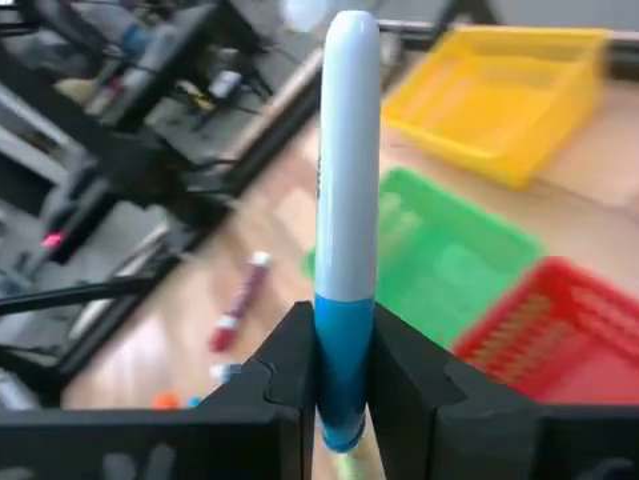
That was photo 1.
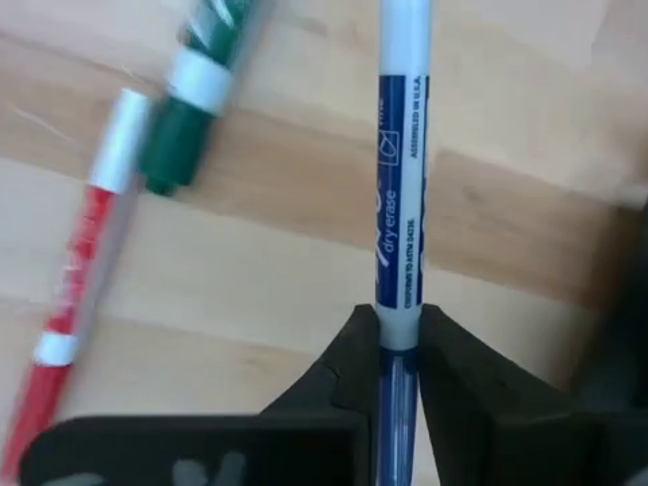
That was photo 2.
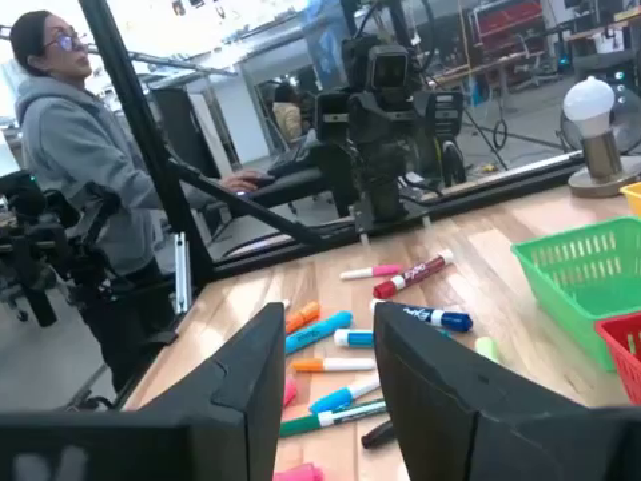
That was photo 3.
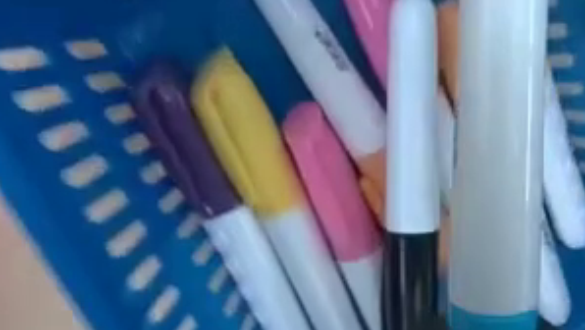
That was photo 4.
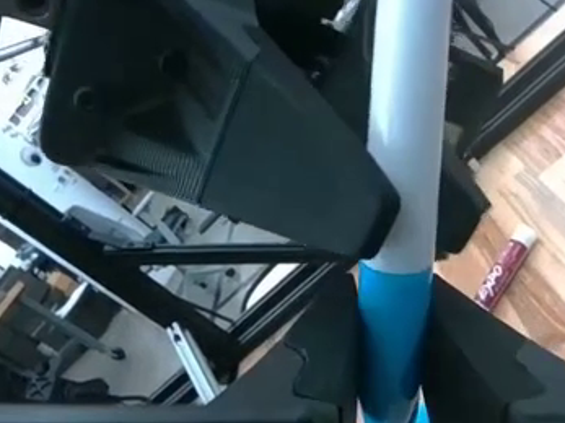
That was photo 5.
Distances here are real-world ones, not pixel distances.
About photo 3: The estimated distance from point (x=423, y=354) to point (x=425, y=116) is 53 centimeters.
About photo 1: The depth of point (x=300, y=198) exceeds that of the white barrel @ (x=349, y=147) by 46 centimeters.
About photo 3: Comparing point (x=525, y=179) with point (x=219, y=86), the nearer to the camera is point (x=525, y=179).
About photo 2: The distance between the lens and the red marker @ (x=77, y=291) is 14 centimeters.
